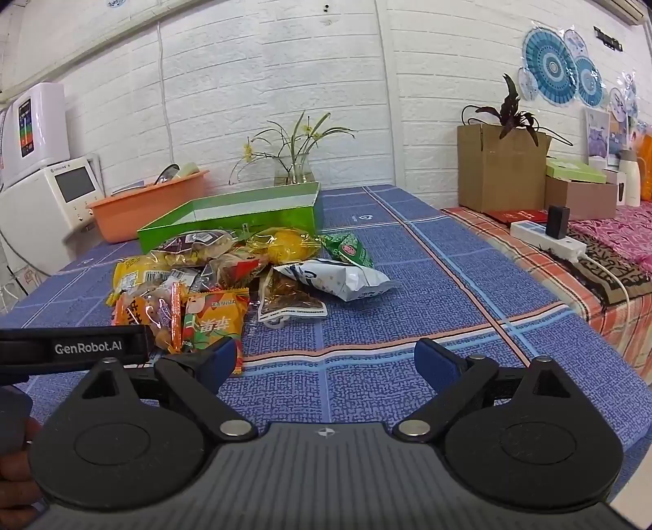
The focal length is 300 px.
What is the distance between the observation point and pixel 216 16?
0.63m

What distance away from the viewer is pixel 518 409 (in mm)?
54

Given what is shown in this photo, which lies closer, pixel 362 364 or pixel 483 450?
pixel 483 450

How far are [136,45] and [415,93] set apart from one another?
0.90 meters

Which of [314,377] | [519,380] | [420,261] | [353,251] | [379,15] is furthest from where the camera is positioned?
[379,15]

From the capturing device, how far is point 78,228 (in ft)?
2.15

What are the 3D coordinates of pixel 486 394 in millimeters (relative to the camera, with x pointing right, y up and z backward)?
(47, -38, -74)

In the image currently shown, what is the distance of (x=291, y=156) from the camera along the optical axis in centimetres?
71.4

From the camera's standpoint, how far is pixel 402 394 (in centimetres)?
18.2

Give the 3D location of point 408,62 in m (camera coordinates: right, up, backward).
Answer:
(0.239, 0.597, -0.727)

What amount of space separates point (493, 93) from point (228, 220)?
0.91 metres

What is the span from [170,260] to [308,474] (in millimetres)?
311

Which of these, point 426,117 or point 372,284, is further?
point 426,117

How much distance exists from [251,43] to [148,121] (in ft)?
1.27

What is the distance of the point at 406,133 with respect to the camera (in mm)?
817

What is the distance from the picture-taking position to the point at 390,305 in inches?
10.94

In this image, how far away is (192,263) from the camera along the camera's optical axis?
30.2 cm

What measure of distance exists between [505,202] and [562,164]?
0.31 m

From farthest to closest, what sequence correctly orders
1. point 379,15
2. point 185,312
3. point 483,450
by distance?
point 379,15 > point 185,312 > point 483,450

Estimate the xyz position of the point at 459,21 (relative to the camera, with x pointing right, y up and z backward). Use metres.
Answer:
(0.420, 0.772, -0.662)

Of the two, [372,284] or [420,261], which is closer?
[372,284]

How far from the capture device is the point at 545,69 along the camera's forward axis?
2.332ft

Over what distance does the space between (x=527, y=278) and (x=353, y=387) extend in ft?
0.77
